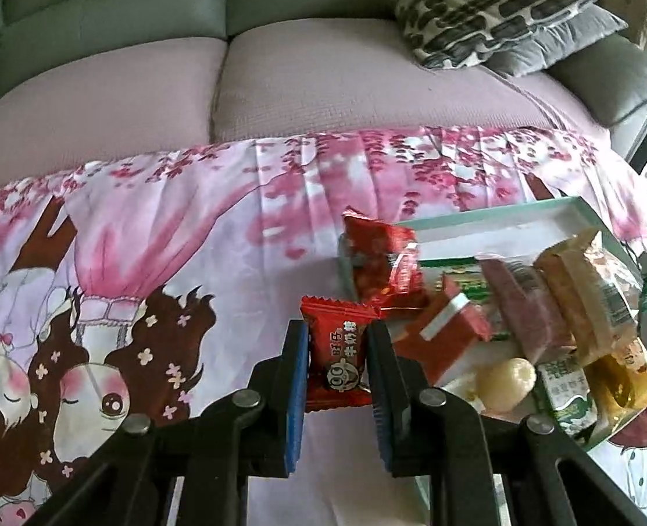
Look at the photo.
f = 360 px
camera-to-spot at pixel <286, 113> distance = 47 centimeters.
d(the spot at pixel <414, 259>, the spot at pixel <286, 113>) = 32 centimeters.
the spot at pixel <299, 96> observed depth = 49 centimeters.
the spot at pixel <236, 451> camera distance = 7 centimeters.
the spot at pixel <299, 96> to the spot at pixel <282, 160> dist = 16 centimeters.
far object the spot at pixel <444, 227> vs the spot at pixel <282, 160> = The spot at pixel <282, 160>.
depth to the spot at pixel <276, 200> = 35 centimeters.
lens-to-spot at pixel <414, 259> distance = 25 centimeters.
